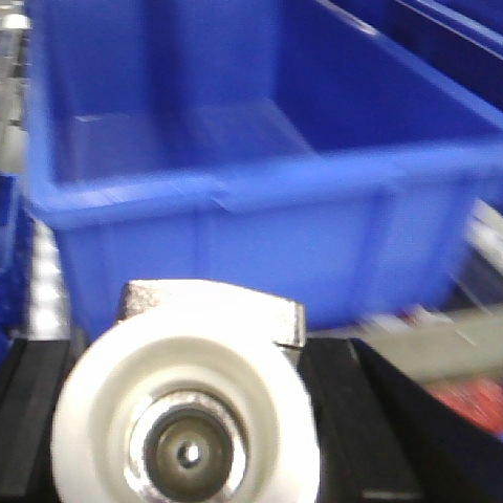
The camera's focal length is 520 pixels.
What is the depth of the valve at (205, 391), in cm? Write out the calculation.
Real size ≈ 4.3 cm
Edges: (62, 391), (306, 391)
Size in pixels = 306 − 62 = 244 px
Distance = focal length × real size / size in pixels = 520 × 4.3 / 244 = 9.2 cm
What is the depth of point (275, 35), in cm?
71.1
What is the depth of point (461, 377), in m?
0.473
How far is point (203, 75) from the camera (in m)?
0.725
